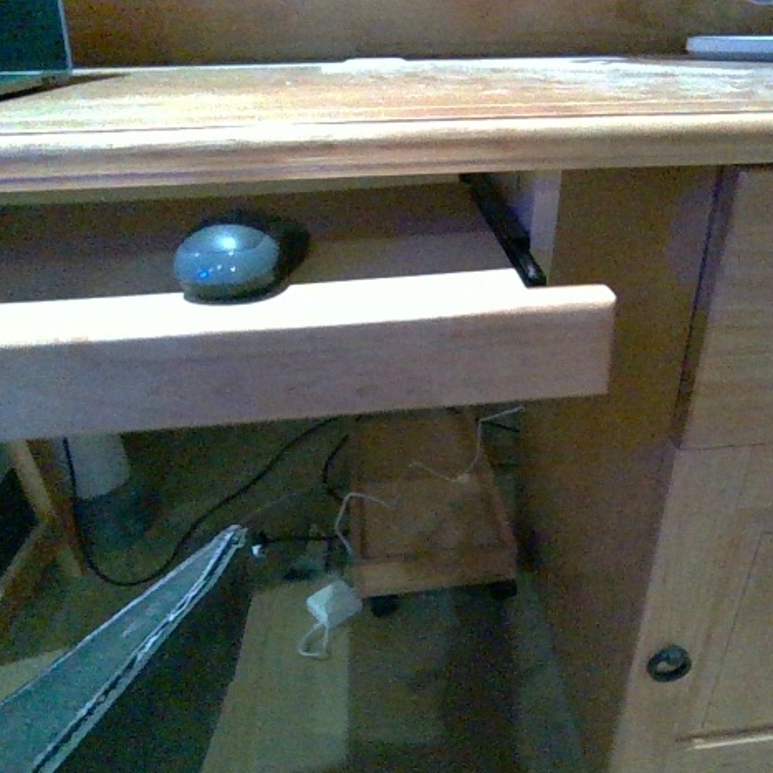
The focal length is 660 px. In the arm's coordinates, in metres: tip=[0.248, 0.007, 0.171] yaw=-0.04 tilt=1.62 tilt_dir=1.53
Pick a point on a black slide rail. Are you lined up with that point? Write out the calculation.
Black slide rail: pixel (505, 224)
Going straight down, the gripper lands at: (512, 751)
Offset right in the picture ~ 0.015 m
Offset up in the picture ~ 0.302 m
Picture right, in the arm's axes = (cos(yaw), sin(yaw)) = (cos(-0.04), sin(-0.04)) = (0.999, -0.040)
Picture up, in the arm's axes = (-sin(yaw), cos(yaw)) = (0.040, 0.999)
Move = offset right * picture right + offset up * picture up = 0.015 * (0.999, -0.040) + 0.302 * (0.040, 0.999) = (0.027, 0.301) m
Goal = tip + move = (0.248, 0.007) + (0.027, 0.301) = (0.275, 0.308) m
Distance to move = sqrt(0.027**2 + 0.301**2) = 0.302 m
Lined up (within 0.02 m)? 0.302 >= 0.02, so no
